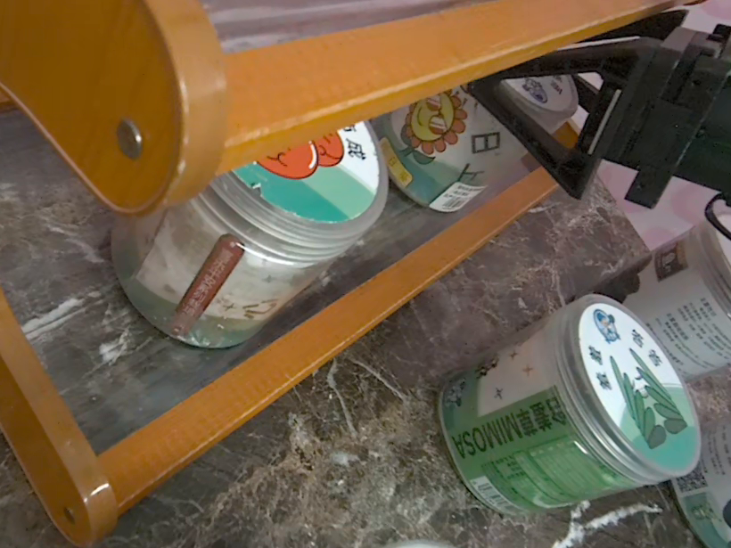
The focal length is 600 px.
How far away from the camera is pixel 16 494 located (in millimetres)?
191

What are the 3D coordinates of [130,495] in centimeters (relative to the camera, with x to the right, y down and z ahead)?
(-8.2, 7.3, 19.4)

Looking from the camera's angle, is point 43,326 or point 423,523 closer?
point 43,326

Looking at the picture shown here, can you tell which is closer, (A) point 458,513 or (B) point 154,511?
(B) point 154,511

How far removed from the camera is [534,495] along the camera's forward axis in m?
0.321

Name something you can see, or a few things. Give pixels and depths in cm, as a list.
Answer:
- sunflower-lidded jar (437, 147): 37.7 cm

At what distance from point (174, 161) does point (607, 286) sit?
1.421ft

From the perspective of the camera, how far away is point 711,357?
438mm

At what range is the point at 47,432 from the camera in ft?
0.563

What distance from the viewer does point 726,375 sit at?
23.56 inches

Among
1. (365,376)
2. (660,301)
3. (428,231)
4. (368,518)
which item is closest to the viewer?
(368,518)

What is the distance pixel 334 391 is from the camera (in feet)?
1.015

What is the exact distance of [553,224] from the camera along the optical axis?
1.769ft

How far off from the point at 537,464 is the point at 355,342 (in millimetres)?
103

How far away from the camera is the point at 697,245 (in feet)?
1.426

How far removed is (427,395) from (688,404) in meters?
0.120

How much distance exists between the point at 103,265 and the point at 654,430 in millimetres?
257

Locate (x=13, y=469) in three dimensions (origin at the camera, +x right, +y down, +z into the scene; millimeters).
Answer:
(-128, 67, 194)
